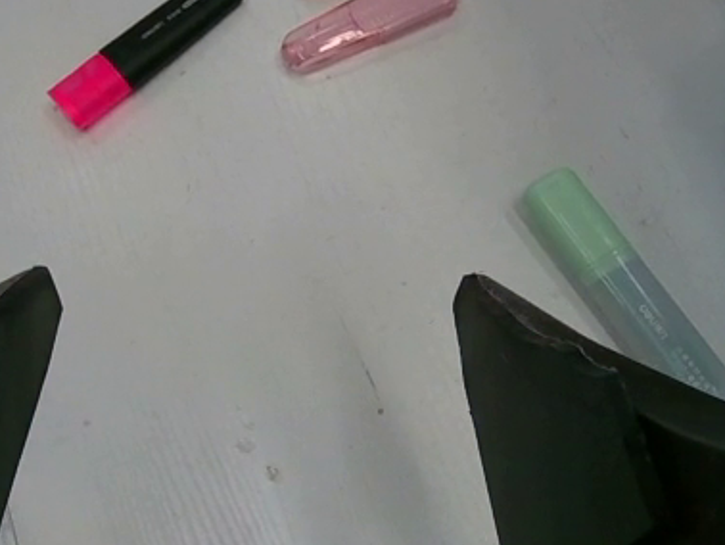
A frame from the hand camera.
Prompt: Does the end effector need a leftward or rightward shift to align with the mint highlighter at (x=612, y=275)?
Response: Right

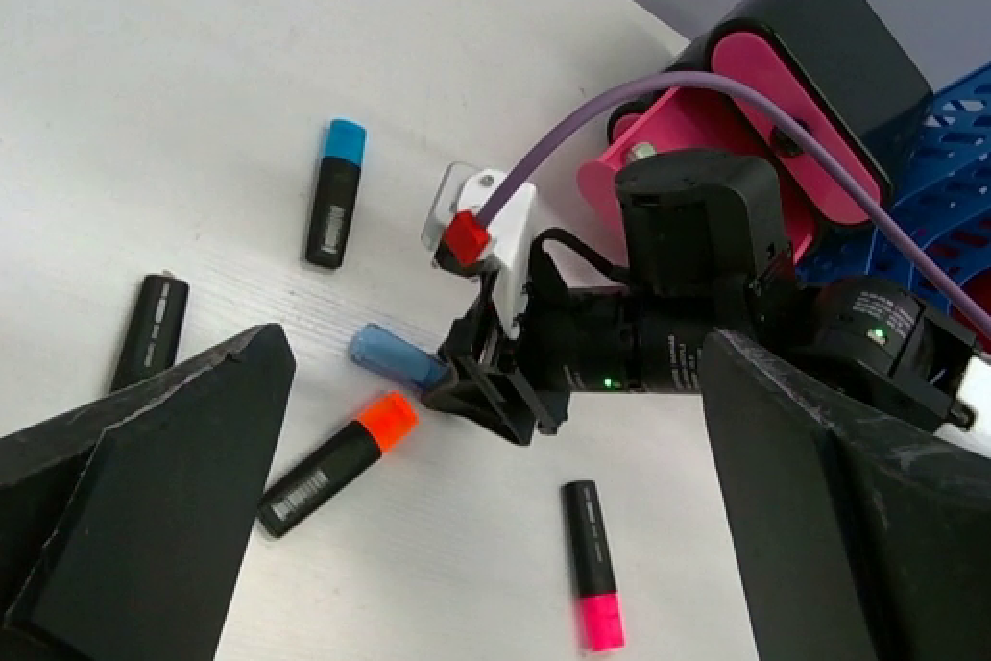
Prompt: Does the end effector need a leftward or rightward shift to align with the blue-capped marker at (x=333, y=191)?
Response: Left

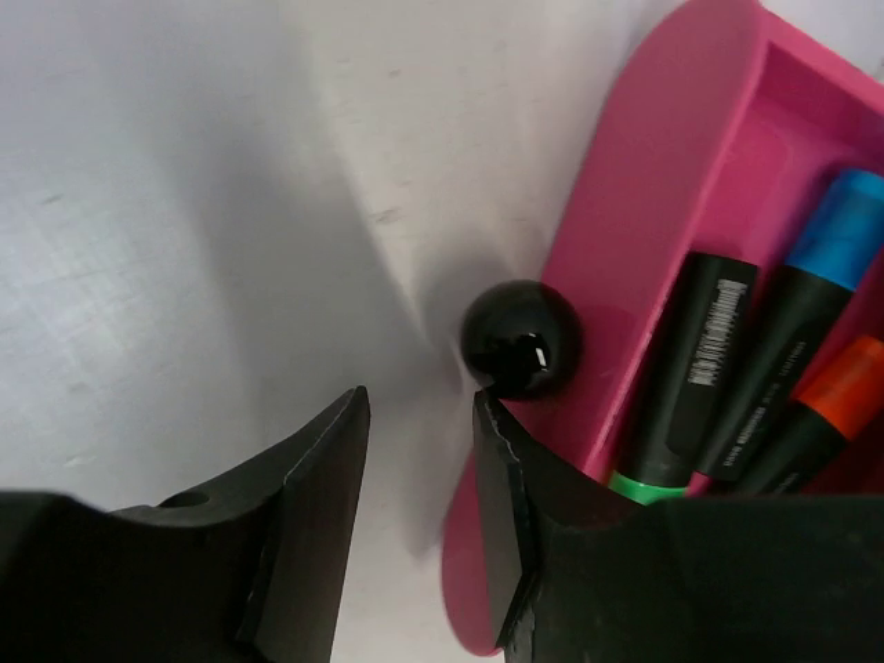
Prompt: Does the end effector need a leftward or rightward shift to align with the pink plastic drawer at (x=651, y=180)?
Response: Right

